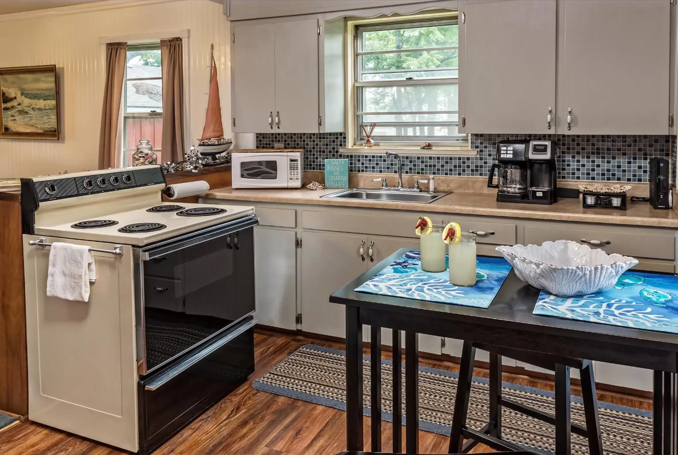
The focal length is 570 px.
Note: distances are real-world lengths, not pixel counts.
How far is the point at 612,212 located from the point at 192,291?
206 cm

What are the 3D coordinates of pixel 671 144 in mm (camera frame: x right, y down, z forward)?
(1844, -461, 3182)

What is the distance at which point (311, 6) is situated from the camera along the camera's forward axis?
3.71 meters

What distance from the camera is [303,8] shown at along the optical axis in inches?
147

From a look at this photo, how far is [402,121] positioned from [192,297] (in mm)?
2095

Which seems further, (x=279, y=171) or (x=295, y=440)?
(x=279, y=171)

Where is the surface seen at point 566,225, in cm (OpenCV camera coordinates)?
(114, -1, 287)

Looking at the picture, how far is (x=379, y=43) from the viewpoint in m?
4.00

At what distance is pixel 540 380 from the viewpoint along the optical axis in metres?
3.05

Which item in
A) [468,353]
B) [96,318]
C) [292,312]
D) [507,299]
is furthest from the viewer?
[292,312]

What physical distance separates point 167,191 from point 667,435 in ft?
8.65

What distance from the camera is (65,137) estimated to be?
5387 millimetres

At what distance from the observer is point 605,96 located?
9.82 feet

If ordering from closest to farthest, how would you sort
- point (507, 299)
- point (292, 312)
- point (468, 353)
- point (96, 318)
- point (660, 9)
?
1. point (507, 299)
2. point (468, 353)
3. point (96, 318)
4. point (660, 9)
5. point (292, 312)

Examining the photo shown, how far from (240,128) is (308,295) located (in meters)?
1.32

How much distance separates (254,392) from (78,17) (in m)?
4.04

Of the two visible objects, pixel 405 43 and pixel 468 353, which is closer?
pixel 468 353

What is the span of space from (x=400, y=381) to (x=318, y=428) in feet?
2.80

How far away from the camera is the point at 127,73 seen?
5.04m

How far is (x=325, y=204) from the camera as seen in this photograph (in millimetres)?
3451

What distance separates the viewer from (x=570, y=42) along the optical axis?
304 centimetres

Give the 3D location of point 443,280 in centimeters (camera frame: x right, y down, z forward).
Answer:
(32, 16, 177)

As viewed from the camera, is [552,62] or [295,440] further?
[552,62]
